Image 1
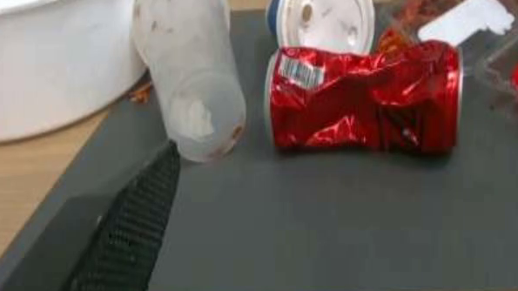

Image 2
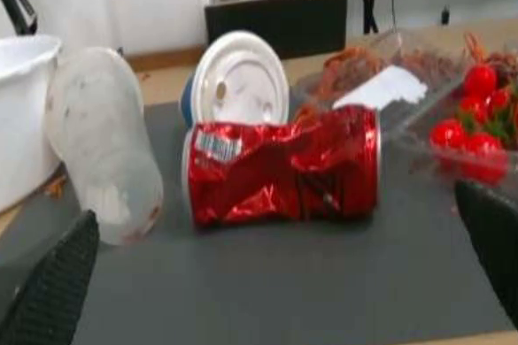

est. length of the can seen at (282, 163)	124 mm
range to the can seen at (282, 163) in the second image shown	297 mm
